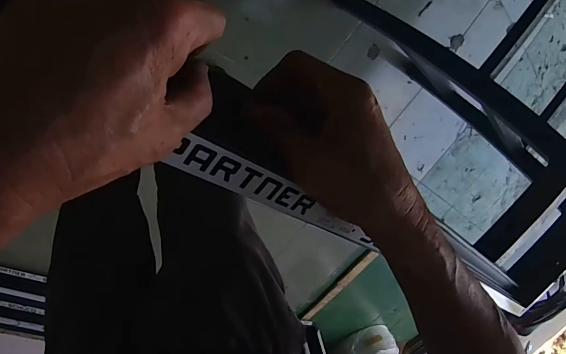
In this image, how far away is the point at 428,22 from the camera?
1.286 m

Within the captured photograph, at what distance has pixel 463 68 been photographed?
0.793 metres

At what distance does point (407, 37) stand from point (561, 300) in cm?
511.7

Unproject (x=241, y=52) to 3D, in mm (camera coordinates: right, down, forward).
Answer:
(-108, -348, 1100)

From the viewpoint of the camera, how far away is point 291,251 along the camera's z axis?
2047 mm

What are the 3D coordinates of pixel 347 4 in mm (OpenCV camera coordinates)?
(202, -502, 1112)

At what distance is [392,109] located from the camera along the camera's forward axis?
145.6 centimetres

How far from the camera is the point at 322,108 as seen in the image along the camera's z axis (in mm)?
242

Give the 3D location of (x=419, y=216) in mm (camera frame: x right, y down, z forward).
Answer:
(86, 23, 244)

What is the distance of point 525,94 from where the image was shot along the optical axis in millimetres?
1735

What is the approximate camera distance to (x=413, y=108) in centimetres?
150.1

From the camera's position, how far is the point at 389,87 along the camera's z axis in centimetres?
139.0

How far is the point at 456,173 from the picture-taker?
1888 millimetres

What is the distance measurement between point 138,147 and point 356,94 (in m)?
0.137
